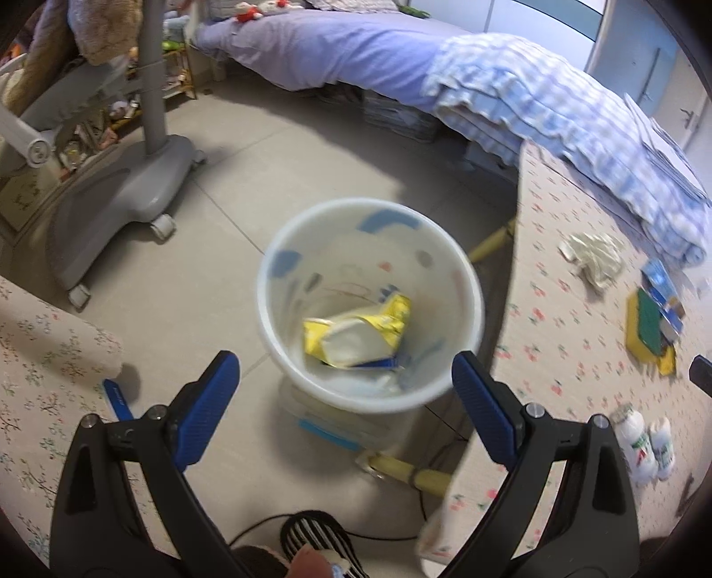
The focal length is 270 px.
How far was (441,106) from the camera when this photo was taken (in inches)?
18.00

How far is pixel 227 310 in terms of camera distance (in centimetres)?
51.8

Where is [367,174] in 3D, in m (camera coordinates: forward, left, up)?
(0.743, -0.065, 0.302)

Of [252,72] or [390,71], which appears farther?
[252,72]

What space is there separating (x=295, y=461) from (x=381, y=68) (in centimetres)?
88.4

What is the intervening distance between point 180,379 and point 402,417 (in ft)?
1.347

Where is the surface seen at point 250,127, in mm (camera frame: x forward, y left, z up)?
(864, 352, 567)

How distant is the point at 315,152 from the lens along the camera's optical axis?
2.583ft

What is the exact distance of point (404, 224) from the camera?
262 millimetres

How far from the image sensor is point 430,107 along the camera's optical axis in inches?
20.53

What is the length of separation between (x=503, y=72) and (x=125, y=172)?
982 millimetres

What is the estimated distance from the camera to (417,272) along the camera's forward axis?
0.971 ft

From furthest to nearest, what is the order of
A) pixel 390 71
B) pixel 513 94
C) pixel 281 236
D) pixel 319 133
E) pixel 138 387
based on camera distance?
pixel 319 133, pixel 390 71, pixel 138 387, pixel 513 94, pixel 281 236

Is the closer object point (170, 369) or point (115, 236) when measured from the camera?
point (170, 369)

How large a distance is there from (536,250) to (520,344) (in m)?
0.115

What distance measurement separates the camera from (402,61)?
0.499 metres

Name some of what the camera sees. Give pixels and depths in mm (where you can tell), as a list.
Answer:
- white bin (337, 240): 285 mm
- bed (337, 48): 575 mm
- striped slipper (316, 537)
- blue checked quilt (556, 116)

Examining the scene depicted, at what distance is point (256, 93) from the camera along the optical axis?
3.407 feet
